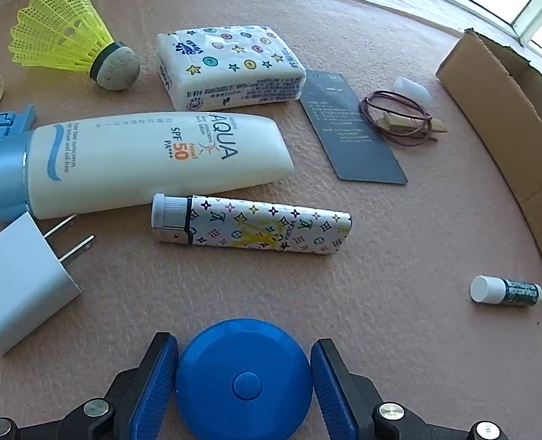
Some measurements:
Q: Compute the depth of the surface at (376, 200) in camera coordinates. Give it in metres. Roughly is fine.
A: about 0.18 m
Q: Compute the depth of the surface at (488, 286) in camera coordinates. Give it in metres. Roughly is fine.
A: about 0.16 m
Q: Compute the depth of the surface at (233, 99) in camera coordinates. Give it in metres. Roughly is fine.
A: about 0.18 m
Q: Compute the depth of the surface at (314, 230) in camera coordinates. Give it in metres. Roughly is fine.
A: about 0.14 m
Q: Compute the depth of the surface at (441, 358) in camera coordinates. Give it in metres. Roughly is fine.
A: about 0.15 m
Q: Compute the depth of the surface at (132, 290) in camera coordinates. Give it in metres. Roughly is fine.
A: about 0.12 m
